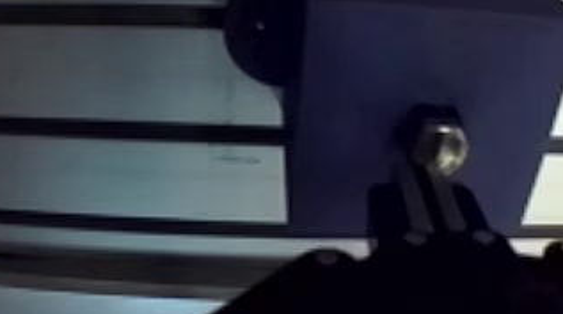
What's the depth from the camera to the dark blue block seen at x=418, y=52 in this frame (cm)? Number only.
17.3
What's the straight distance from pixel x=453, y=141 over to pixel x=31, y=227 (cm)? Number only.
20.6
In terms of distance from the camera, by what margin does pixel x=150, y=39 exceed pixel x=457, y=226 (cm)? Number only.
10.0
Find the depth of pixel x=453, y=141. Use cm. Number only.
17.8
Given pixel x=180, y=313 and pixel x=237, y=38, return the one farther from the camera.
pixel x=180, y=313
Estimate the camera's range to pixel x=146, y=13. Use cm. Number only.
24.6
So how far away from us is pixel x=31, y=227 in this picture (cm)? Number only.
30.0
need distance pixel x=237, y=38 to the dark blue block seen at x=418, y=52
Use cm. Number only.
8.0
